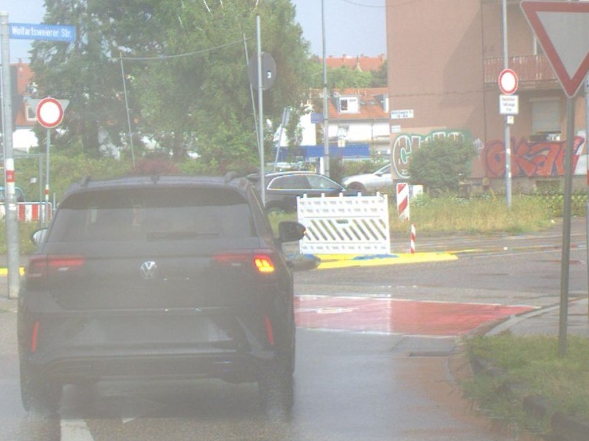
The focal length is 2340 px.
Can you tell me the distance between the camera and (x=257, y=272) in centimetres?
1425

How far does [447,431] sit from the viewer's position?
46.7ft

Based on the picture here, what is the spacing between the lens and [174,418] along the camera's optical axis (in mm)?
14336

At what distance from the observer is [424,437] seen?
14238 millimetres

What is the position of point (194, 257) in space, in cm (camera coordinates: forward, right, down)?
(1427, -61, 22)

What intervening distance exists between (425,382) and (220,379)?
1.25 meters

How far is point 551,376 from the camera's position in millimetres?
16030

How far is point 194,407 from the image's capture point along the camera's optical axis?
46.7 feet

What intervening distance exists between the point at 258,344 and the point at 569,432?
1956mm

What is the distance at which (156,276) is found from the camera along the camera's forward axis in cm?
1422

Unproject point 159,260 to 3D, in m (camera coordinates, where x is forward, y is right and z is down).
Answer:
(14.26, -0.82, 0.24)

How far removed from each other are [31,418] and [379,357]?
84.5 inches

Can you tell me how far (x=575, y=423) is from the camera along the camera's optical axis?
13.8m

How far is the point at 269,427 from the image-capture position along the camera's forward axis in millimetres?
14301

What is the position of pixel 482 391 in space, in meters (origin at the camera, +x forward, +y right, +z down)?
(16.26, 1.30, 1.18)

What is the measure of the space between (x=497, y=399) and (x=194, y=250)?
279cm

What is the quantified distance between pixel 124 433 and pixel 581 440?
2782mm

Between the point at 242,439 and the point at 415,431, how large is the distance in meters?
1.06
